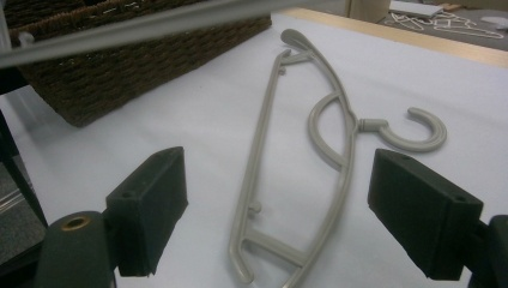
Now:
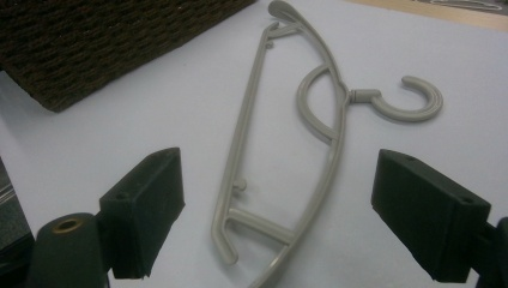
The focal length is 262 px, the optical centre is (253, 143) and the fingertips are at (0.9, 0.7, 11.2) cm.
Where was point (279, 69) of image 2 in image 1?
[291, 95]
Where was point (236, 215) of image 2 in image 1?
[252, 236]
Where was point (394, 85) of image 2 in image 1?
[401, 116]
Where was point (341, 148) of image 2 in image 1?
[351, 175]
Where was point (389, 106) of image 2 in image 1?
[396, 136]
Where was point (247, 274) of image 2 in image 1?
out of view
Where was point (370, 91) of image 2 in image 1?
[378, 121]
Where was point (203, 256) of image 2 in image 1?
[219, 274]
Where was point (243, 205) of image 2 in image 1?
[258, 227]
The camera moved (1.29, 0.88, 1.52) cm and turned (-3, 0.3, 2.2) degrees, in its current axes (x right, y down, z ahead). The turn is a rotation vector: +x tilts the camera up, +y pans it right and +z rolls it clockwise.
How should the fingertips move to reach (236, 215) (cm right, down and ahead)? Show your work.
Same point in image 1: (252, 236)
Lens distortion: small
With the camera's turn undone = (252, 236) rotated by (3, -0.3, -2.2) degrees = (254, 221)
Disparity in x = 254 - 236 = 18 px
Pixels from centre = 254 - 253 = 1 px
Depth = (focal length * move right - pixels from centre * move ahead) / disparity = (262 * 1.29 - 1 * 1.52) / 18 = (337.98 - 1.52) / 18 = 336.46 / 18 = 18.7 cm
Right of the camera = (x - centre x) * depth / focal length = (236 - 253) * 18.7 / 262 = -1.2 cm
Down from the camera = (y - centre y) * depth / focal length = (215 - 143) * 18.7 / 262 = 5.1 cm
From the fingertips = (right, down, depth) - fingertips = (-1.2, 5.1, 18.7) - (0.9, 0.7, 11.2) = (-2.1, 4.4, 7.5) cm
Between the fingers? no
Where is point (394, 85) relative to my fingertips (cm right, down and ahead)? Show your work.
Same point in image 1: (401, 116)
Lens distortion: small
With the camera's turn undone = (401, 116) rotated by (3, -0.3, -2.2) degrees = (399, 96)
Disparity in y = 96 - 85 = 11 px
Pixels from centre = 96 - 143 = -47 px
Depth = (focal length * move down - pixels from centre * move ahead) / disparity = (262 * 0.88 - (-47) * 1.52) / 11 = (230.56 - (-71.44)) / 11 = 302 / 11 = 27.5 cm
Right of the camera: about 15.0 cm
Down from the camera: about -6.2 cm
From the fingertips = (right, down, depth) - fingertips = (15.0, -6.2, 27.5) - (0.9, 0.7, 11.2) = (14.1, -6.9, 16.3) cm
Between the fingers? no
